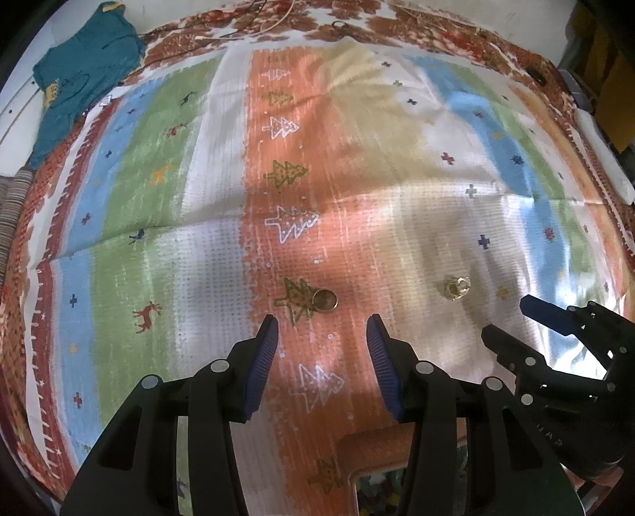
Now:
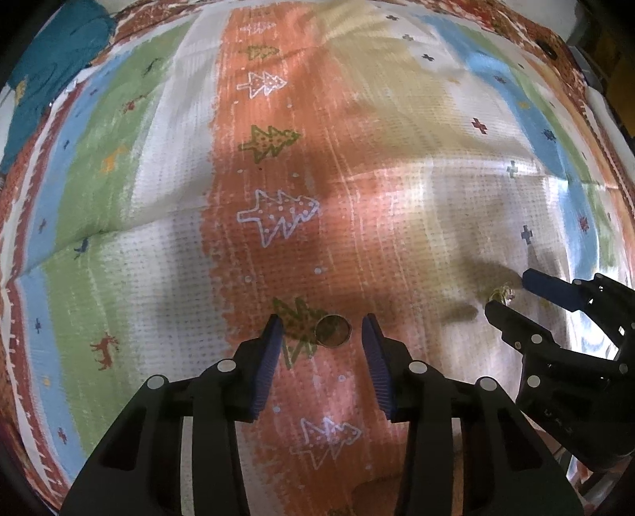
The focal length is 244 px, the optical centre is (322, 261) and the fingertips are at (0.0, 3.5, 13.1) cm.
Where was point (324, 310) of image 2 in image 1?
[319, 287]
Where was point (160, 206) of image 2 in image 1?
[206, 212]
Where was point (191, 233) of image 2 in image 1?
[231, 230]
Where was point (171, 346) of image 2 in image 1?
[208, 308]
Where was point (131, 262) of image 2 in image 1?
[183, 248]
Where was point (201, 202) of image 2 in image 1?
[240, 211]
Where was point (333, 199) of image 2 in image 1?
[328, 213]
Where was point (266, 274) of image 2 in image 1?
[281, 262]
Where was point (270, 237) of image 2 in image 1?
[286, 236]
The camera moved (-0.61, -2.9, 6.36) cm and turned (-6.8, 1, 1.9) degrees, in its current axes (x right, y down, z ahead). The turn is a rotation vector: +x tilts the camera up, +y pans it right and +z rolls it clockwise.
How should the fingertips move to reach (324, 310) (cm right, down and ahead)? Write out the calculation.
Same point in image 1: (319, 287)
Lens distortion: small
With the camera's turn undone = (319, 287) rotated by (6.8, -1, -1.9) degrees = (315, 258)
Disparity in y = 258 - 310 = -52 px
Pixels from centre = 258 - 261 = -3 px
Depth = (focal length * move down - pixels from centre * move ahead) / disparity = (244 * (-2.9) - (-3) * 6.36) / (-52) = (-707.6 - (-19.08)) / (-52) = -688.52 / (-52) = 13.2 cm
Right of the camera = (x - centre x) * depth / focal length = (324 - 322) * 13.2 / 244 = 0.1 cm
Down from the camera = (y - centre y) * depth / focal length = (310 - 261) * 13.2 / 244 = 2.7 cm
From the fingertips = (right, down, depth) - fingertips = (0.1, 2.7, 13.2) - (0.0, 3.5, 13.1) = (0.1, -0.8, 0.1) cm
If I closed now, would that point be between the fingertips? yes
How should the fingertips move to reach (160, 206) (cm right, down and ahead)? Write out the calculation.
Same point in image 1: (206, 212)
Lens distortion: too large to triangulate
Depth by eye: about 13.0 cm
Right of the camera: about -10.5 cm
Down from the camera: about -3.6 cm
From the fingertips = (right, down, depth) - fingertips = (-10.5, -3.6, 13.0) - (0.0, 3.5, 13.1) = (-10.5, -7.1, -0.1) cm
If I closed now, would that point be between the fingertips? no
